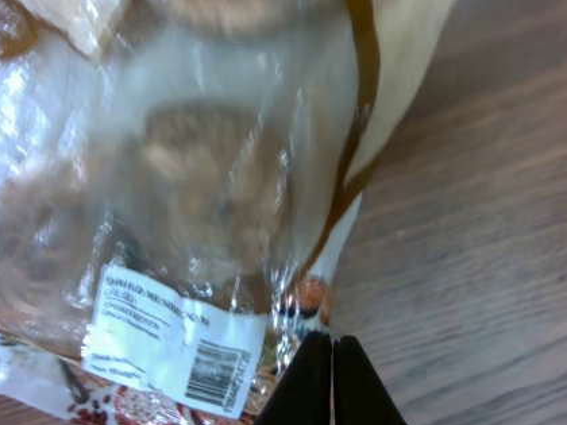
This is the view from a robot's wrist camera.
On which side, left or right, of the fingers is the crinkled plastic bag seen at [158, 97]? left
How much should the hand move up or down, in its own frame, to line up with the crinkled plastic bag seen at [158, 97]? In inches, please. up 1.8 in
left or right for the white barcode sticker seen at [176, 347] left
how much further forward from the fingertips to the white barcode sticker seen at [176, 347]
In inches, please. 1.3 in
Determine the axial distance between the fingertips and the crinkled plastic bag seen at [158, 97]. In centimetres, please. 5.4 cm
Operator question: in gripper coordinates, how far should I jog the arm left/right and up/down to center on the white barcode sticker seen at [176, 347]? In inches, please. left 2.0 in; down 1.1 in
